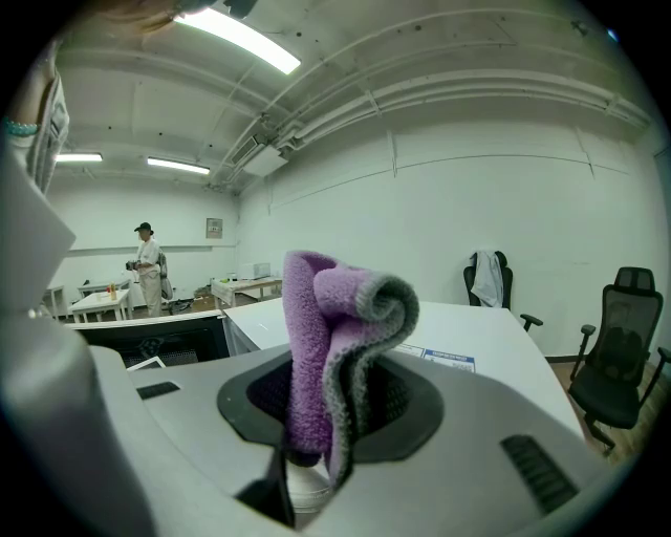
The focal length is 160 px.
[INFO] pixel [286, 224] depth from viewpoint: 2895mm
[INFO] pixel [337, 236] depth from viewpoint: 2228mm
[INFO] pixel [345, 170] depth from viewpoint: 2090mm
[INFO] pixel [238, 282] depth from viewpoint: 2123mm
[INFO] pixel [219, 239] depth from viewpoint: 3827mm
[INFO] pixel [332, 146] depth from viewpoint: 2191mm
